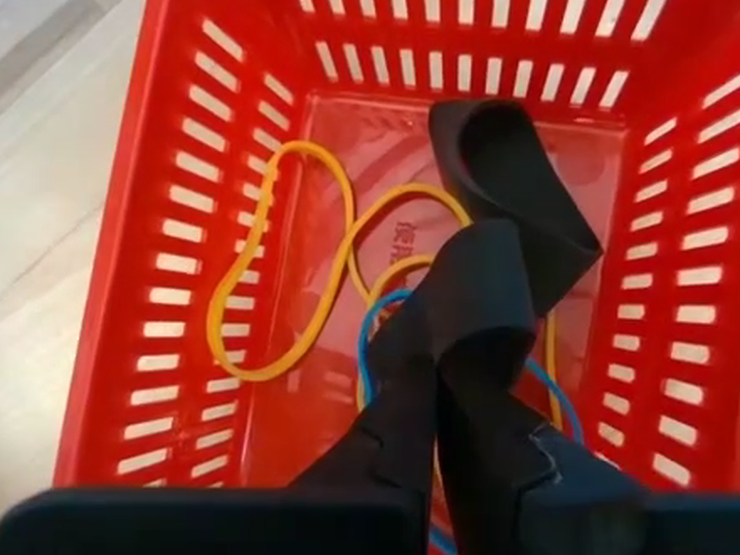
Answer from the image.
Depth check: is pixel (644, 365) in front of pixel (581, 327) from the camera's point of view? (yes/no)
yes
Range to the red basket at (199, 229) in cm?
12.4
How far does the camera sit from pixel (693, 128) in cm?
10.8
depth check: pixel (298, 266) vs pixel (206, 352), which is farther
pixel (298, 266)
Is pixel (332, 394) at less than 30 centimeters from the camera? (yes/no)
yes
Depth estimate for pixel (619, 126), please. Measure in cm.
13.6
